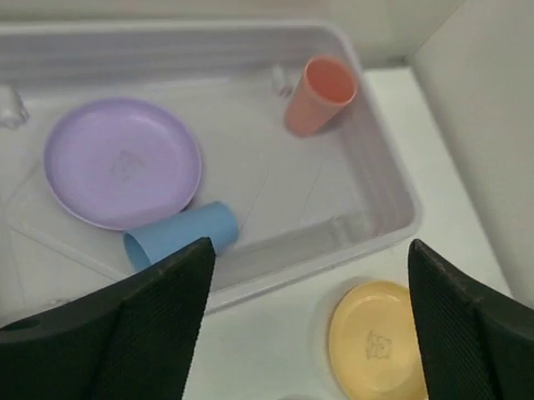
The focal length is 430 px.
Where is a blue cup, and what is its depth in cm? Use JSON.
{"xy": [148, 243], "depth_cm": 50.8}
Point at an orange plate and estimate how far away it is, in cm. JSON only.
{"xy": [373, 344], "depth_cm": 67.1}
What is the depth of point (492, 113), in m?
0.821
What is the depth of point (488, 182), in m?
0.862
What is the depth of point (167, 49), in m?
0.631
